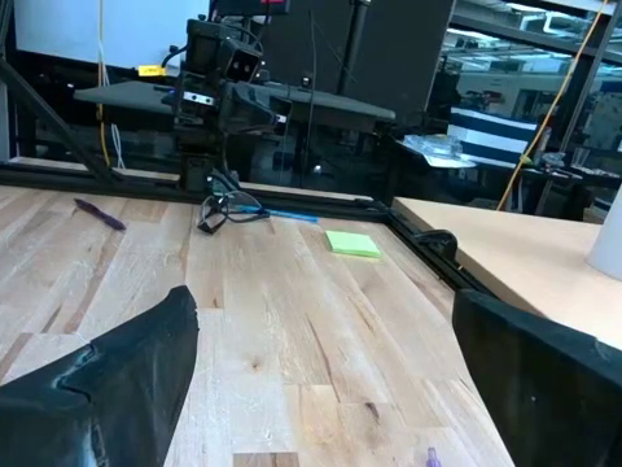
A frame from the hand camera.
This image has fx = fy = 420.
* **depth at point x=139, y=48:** 254 centimeters
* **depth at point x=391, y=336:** 45 centimeters
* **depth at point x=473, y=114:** 229 centimeters
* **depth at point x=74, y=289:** 41 centimeters
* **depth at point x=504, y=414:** 9 centimeters
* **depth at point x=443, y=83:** 397 centimeters
